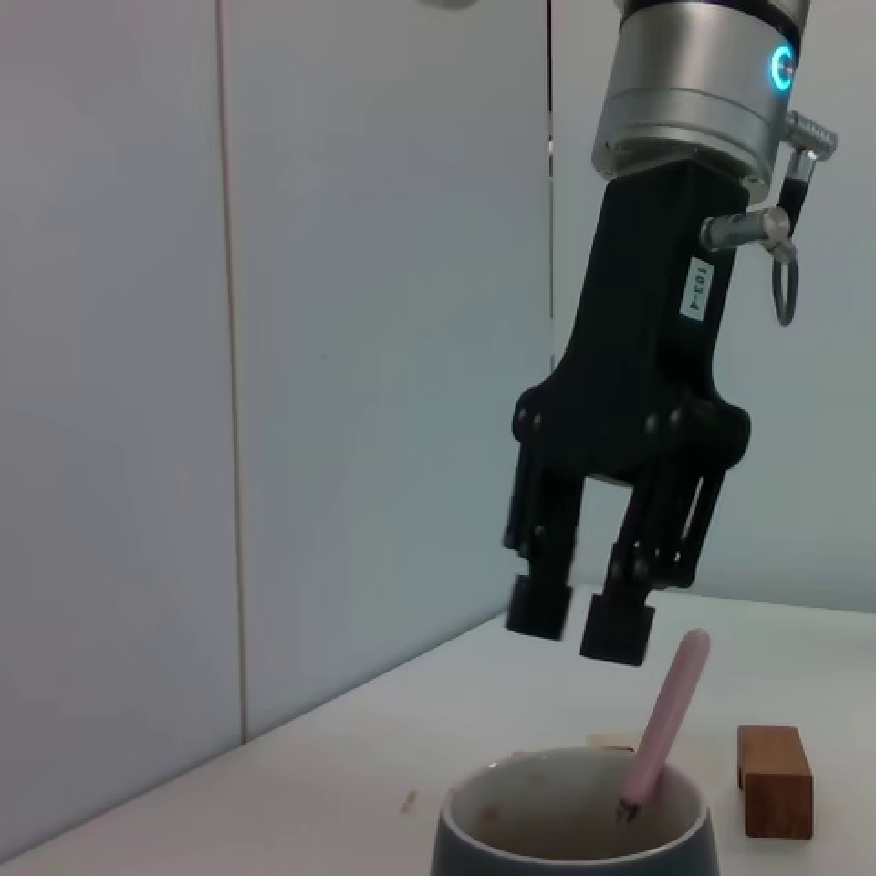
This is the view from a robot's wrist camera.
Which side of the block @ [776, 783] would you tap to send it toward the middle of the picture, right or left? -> right
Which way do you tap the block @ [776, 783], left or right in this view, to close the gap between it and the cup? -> left
